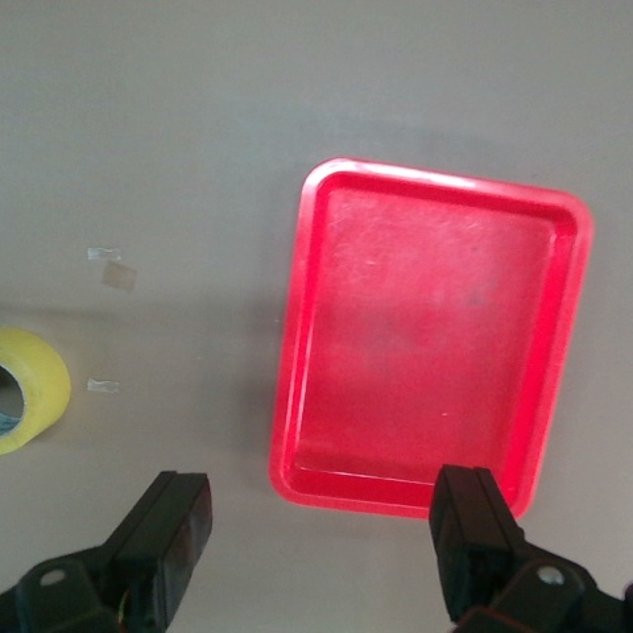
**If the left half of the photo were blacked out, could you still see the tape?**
no

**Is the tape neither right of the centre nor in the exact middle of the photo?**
yes

